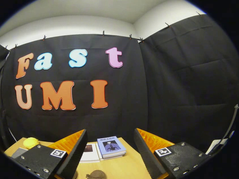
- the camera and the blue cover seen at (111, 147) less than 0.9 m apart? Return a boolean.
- true
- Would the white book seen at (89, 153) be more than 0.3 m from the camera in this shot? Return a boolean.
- true
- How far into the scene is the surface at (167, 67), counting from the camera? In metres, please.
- about 0.868 m
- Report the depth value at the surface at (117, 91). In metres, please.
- about 0.954 m
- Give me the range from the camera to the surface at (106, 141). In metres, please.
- about 0.588 m
